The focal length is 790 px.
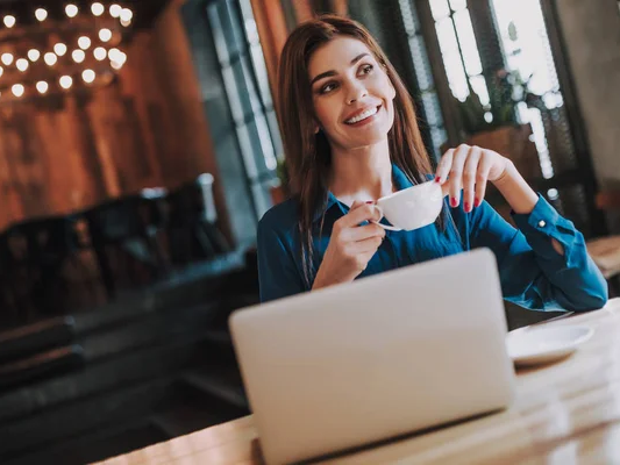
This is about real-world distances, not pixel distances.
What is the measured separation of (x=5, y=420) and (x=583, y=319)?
4804 millimetres

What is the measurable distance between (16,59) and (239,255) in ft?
9.74

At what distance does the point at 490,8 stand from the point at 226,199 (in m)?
5.54

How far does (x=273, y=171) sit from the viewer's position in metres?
8.48

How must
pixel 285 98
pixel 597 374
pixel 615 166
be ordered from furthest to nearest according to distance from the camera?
pixel 615 166
pixel 285 98
pixel 597 374

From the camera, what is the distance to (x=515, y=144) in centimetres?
392

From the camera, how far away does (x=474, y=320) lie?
828 mm

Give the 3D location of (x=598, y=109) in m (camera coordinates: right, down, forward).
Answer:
(1.37, -0.58, 3.78)

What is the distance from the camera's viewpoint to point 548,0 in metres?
3.79

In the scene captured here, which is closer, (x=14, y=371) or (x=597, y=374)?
(x=597, y=374)

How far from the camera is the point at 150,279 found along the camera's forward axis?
8421 mm

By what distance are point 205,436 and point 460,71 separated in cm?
367

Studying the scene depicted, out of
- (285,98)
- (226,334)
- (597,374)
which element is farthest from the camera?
(226,334)

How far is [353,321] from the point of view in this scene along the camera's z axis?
805mm

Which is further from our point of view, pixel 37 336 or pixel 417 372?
pixel 37 336

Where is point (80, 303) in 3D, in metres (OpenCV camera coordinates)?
(-2.14, 0.67, 7.40)

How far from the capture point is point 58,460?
4.98 m

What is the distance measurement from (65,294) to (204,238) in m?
1.52

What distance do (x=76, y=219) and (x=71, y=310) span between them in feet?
2.80

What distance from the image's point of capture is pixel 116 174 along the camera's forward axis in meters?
9.83

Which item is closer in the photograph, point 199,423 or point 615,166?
point 615,166

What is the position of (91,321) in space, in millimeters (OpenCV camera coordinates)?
(-1684, 685, 6104)

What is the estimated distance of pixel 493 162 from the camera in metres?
1.27
